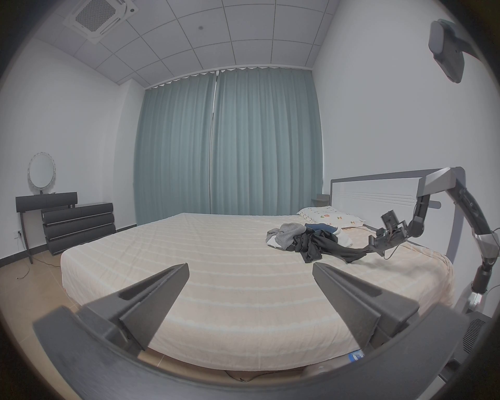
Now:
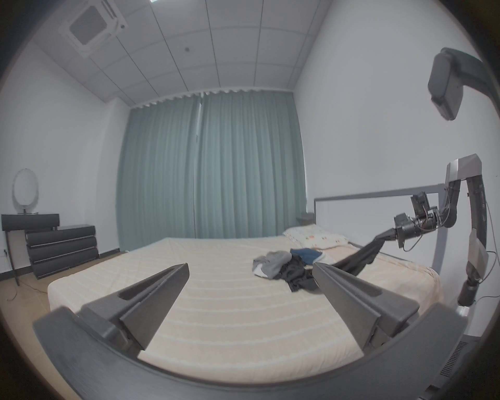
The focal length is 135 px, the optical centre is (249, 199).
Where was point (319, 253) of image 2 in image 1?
[335, 228]
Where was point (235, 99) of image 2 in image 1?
[252, 76]
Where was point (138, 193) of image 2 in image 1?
[154, 171]
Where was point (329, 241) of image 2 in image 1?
[344, 221]
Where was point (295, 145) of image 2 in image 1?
[314, 124]
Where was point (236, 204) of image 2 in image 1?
[251, 181]
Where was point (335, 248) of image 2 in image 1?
[349, 228]
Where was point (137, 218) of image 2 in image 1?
[154, 195]
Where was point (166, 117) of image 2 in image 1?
[182, 96]
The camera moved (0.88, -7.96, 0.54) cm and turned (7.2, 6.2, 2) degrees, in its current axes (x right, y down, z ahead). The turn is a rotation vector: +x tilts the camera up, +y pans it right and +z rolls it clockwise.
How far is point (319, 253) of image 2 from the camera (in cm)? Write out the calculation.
Same point in image 1: (335, 228)
Lens distortion: too large to triangulate
Depth by eye ≈ 72.5 cm
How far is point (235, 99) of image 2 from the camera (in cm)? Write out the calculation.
Same point in image 1: (252, 76)
Lens distortion: too large to triangulate
Depth by eye ≈ 204.2 cm
